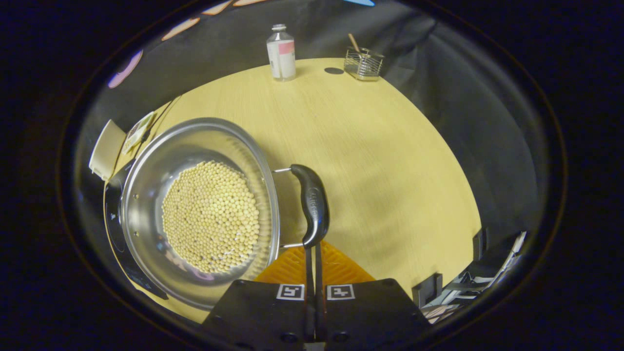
Question: Estimate depth: point x=184, y=223.
Answer: 18.4 cm.

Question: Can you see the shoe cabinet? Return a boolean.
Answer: False

Question: What's the distance from my viewpoint to the steel pot at x=194, y=214?
Answer: 19.1 cm.

Question: How far does the camera sit from the yellow wooden table at x=380, y=161?
Answer: 23.0 cm.

Question: What is the distance between point x=317, y=147 and point x=226, y=207, measured point to point?
Answer: 16.9 cm.

